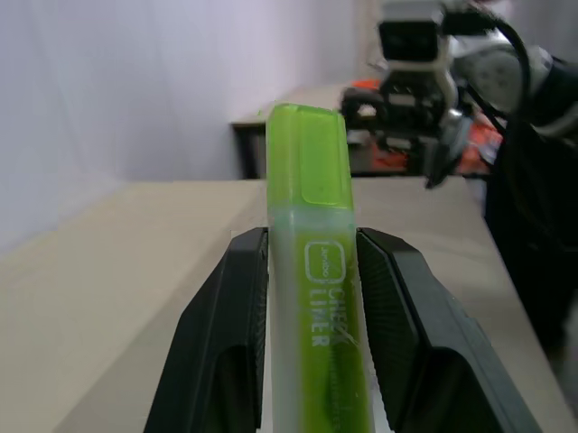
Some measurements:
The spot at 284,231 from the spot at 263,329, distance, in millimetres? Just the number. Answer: 31
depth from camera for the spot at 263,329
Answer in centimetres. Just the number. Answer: 7.1
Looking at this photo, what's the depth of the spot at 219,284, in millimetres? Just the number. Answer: 70
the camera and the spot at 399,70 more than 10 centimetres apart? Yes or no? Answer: yes
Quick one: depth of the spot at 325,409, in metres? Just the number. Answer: 0.080
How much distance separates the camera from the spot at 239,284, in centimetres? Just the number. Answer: 7.0
